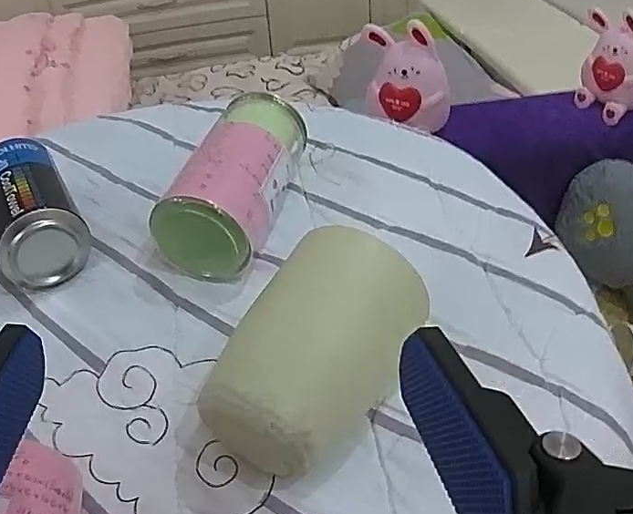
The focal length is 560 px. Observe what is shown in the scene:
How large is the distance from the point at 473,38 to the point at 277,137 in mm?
1058

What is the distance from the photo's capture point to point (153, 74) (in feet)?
6.474

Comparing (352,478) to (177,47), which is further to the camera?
(177,47)

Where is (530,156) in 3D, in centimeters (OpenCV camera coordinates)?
(30.1, -13.1, 73.7)

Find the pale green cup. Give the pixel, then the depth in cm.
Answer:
[311, 351], 23.6 cm

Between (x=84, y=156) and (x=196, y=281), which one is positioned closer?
(x=196, y=281)

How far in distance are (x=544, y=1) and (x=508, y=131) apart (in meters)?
1.044

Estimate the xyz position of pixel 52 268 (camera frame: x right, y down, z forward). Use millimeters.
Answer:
(-170, 10, 337)

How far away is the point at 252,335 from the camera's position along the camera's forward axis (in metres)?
0.245

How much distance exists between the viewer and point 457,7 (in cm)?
142.8

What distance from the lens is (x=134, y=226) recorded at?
39.4 cm

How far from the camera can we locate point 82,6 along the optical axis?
5.772ft

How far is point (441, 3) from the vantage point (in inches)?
57.13

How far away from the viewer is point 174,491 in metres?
0.247

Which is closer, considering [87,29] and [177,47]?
[87,29]

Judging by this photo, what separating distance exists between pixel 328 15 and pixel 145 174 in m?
1.773

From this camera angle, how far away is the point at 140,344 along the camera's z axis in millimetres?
316

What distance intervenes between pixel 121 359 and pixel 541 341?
0.241m
